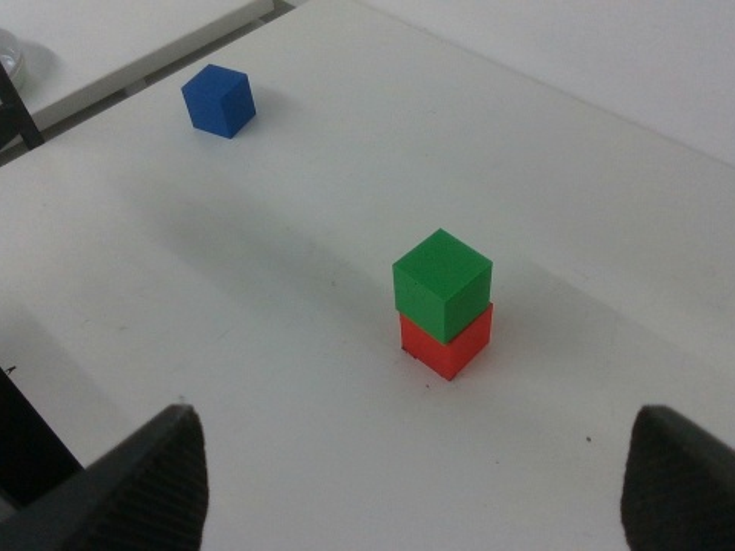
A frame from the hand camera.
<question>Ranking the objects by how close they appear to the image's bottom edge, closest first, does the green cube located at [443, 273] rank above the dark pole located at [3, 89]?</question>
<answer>yes</answer>
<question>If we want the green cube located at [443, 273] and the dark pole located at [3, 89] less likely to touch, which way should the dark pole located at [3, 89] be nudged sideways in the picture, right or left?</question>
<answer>left</answer>
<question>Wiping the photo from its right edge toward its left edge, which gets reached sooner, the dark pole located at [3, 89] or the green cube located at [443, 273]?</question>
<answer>the green cube</answer>
